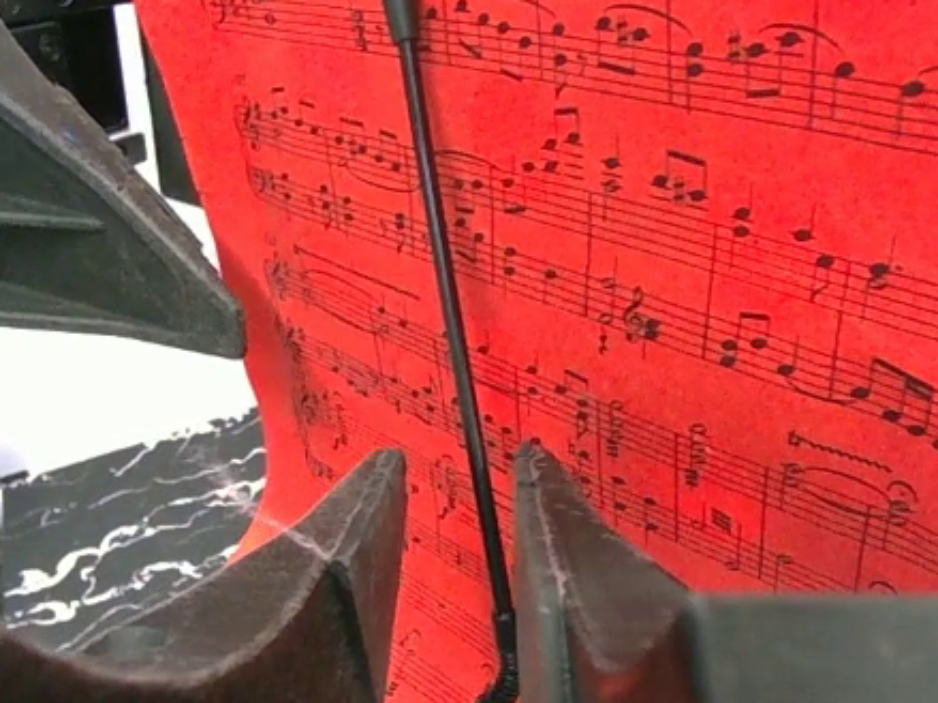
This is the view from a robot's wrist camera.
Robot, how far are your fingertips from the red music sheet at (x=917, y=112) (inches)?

3.3

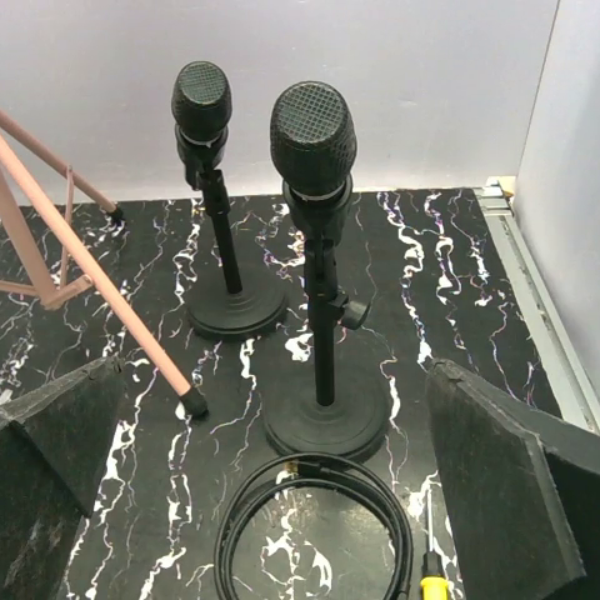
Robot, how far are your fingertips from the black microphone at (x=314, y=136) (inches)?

5.5

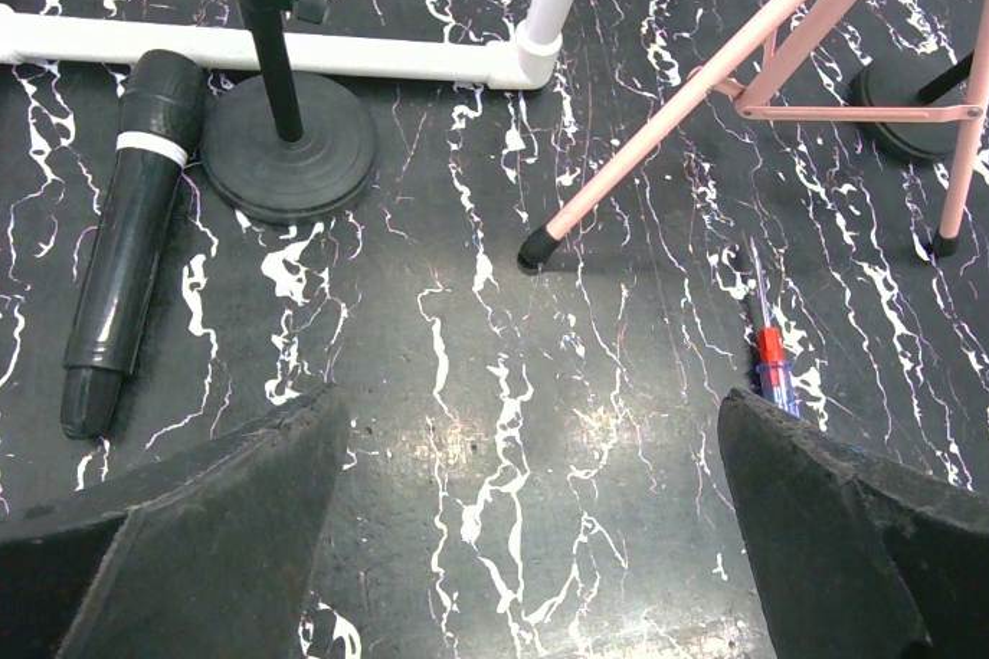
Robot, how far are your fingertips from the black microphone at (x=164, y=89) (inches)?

14.0

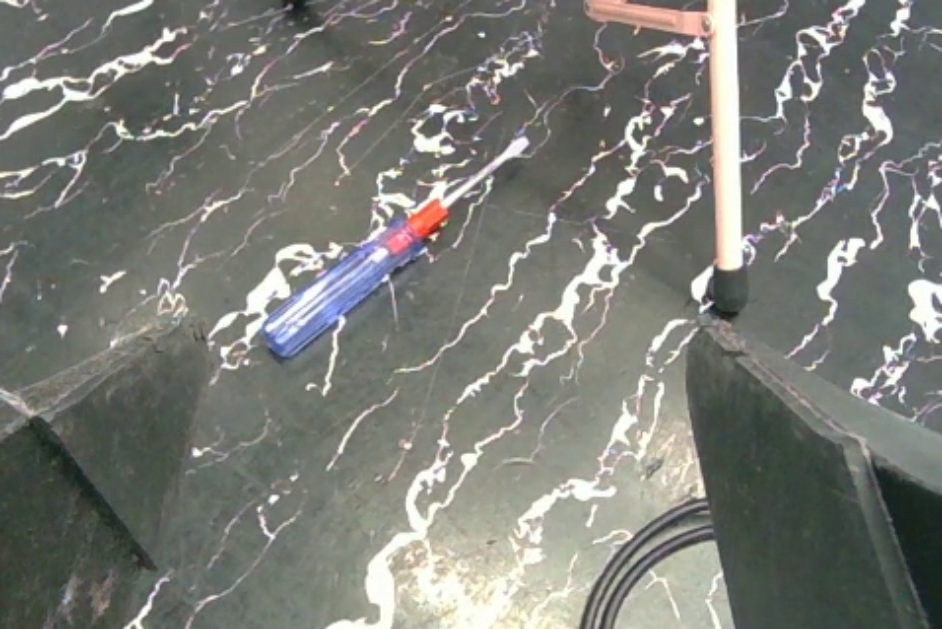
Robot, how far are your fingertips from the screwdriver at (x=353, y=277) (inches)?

12.1

